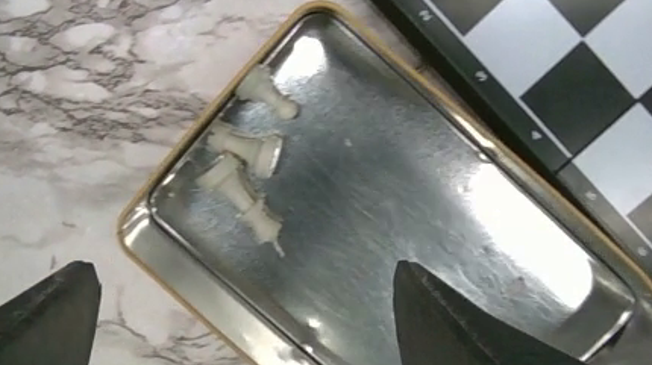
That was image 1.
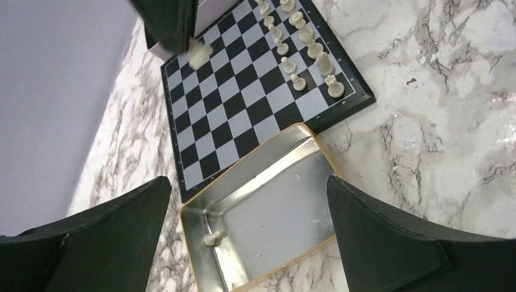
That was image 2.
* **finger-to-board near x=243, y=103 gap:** 0.229 m
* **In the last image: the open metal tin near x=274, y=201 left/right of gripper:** right
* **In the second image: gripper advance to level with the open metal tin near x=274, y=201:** 0.072 m
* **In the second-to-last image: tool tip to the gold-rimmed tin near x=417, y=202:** 0.143 m
